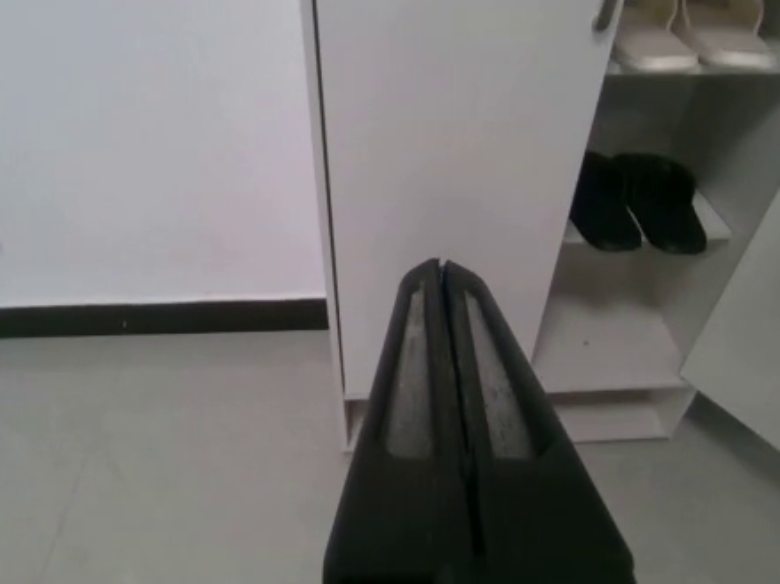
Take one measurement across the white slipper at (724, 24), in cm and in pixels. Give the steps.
True size ≈ 7.4 cm
Opposite edges: (680, 19), (759, 28)
Apparent size = √((759 − 680)² + (28 − 19)²) = 80 px
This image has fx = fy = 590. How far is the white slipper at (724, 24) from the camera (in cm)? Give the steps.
Distance = focal length × true size ÷ apparent size = 590 × 7.4 ÷ 80 = 54.6 cm
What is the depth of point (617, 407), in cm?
85.1
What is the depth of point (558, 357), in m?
0.782
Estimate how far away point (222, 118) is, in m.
0.731
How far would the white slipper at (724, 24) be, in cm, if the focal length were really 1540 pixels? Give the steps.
Distance = focal length × true size ÷ apparent size = 1540 × 7.4 ÷ 80 = 142.4 cm
